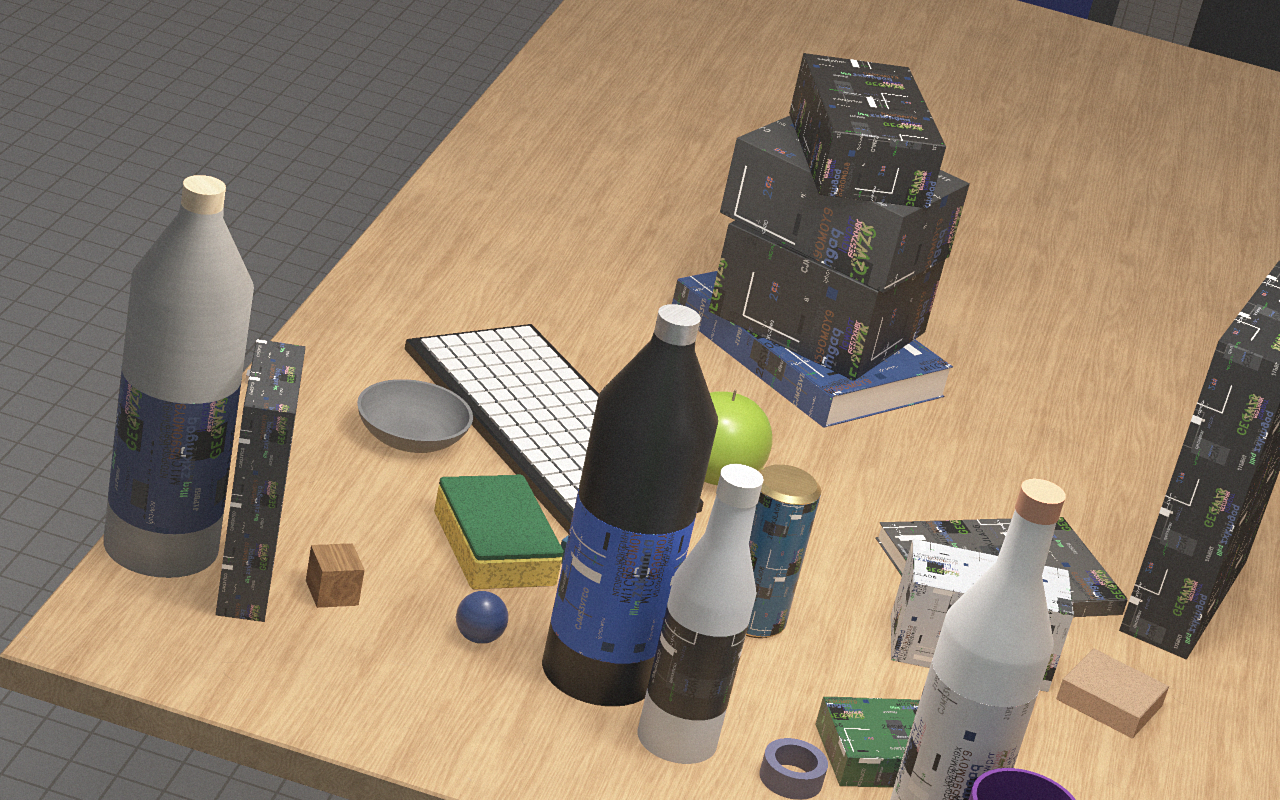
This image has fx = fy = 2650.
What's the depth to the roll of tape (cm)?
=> about 191 centimeters
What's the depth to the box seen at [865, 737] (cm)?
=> about 195 centimeters
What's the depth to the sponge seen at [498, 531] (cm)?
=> about 208 centimeters
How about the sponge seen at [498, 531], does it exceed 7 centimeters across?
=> yes
